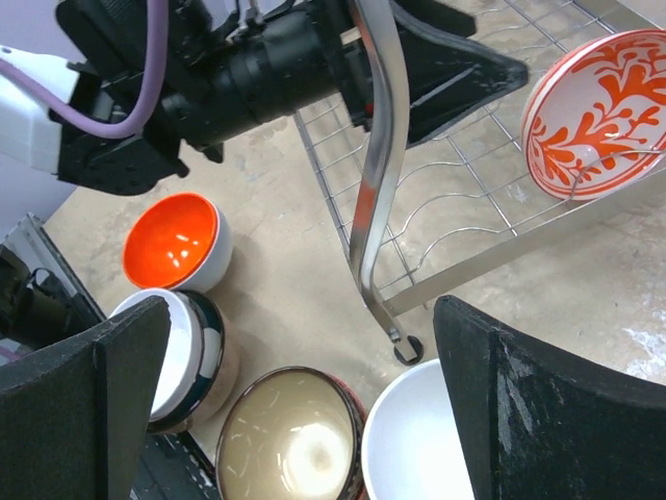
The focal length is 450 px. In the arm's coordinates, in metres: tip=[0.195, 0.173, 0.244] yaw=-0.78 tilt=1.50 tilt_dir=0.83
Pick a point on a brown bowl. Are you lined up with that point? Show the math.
Brown bowl: at (289, 442)
Where the gripper would land if lowered straight down: (438, 431)
Gap right in the image ~ -0.116 m
Gap up in the image ~ 0.005 m (measured parallel to the ground, though from here the point appears below the landing spot)
Image right, in the arm's axes = (cos(yaw), sin(yaw)) = (cos(-0.78), sin(-0.78)) = (0.711, -0.703)
Image up, in the arm's axes = (-sin(yaw), cos(yaw)) = (0.703, 0.711)
Move = gap right * image right + gap up * image up = -0.116 * (0.711, -0.703) + 0.005 * (0.703, 0.711) = (-0.079, 0.085) m
New position = tip + move = (0.195, 0.173) + (-0.079, 0.085) = (0.116, 0.258) m
Length of the move = sqrt((-0.079)**2 + 0.085**2) = 0.116 m
Lined up (within 0.02 m)? 0.116 >= 0.02, so no
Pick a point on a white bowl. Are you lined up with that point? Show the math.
White bowl: at (412, 452)
Where the gripper would land if lowered straight down: (438, 431)
Gap right in the image ~ -0.016 m
Gap up in the image ~ -0.015 m
Image right, in the arm's axes = (cos(yaw), sin(yaw)) = (cos(-0.78), sin(-0.78)) = (0.711, -0.703)
Image up, in the arm's axes = (-sin(yaw), cos(yaw)) = (0.703, 0.711)
Move = gap right * image right + gap up * image up = -0.016 * (0.711, -0.703) + (-0.015) * (0.703, 0.711) = (-0.022, 0.001) m
New position = tip + move = (0.195, 0.173) + (-0.022, 0.001) = (0.173, 0.174) m
Length of the move = sqrt((-0.022)**2 + 0.001**2) = 0.022 m
Lined up (within 0.02 m)? 0.022 >= 0.02, so no
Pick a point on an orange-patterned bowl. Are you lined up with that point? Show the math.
Orange-patterned bowl: at (614, 99)
Where the gripper would land if lowered straight down: (438, 431)
Gap right in the image ~ 0.167 m
Gap up in the image ~ 0.201 m
Image right, in the arm's axes = (cos(yaw), sin(yaw)) = (cos(-0.78), sin(-0.78)) = (0.711, -0.703)
Image up, in the arm's axes = (-sin(yaw), cos(yaw)) = (0.703, 0.711)
Move = gap right * image right + gap up * image up = 0.167 * (0.711, -0.703) + 0.201 * (0.703, 0.711) = (0.260, 0.026) m
New position = tip + move = (0.195, 0.173) + (0.260, 0.026) = (0.455, 0.199) m
Length of the move = sqrt(0.260**2 + 0.026**2) = 0.261 m
Lined up (within 0.02 m)? 0.261 >= 0.02, so no
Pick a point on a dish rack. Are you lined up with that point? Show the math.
Dish rack: at (449, 216)
Where the gripper would land if lowered straight down: (438, 431)
Gap right in the image ~ 0.033 m
Gap up in the image ~ 0.193 m
Image right, in the arm's axes = (cos(yaw), sin(yaw)) = (cos(-0.78), sin(-0.78)) = (0.711, -0.703)
Image up, in the arm's axes = (-sin(yaw), cos(yaw)) = (0.703, 0.711)
Move = gap right * image right + gap up * image up = 0.033 * (0.711, -0.703) + 0.193 * (0.703, 0.711) = (0.159, 0.114) m
New position = tip + move = (0.195, 0.173) + (0.159, 0.114) = (0.354, 0.287) m
Length of the move = sqrt(0.159**2 + 0.114**2) = 0.196 m
Lined up (within 0.02 m)? 0.196 >= 0.02, so no
